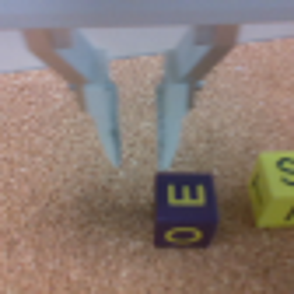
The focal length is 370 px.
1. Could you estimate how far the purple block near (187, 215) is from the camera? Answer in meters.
0.209 m.
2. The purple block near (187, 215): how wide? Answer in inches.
1.3 in.
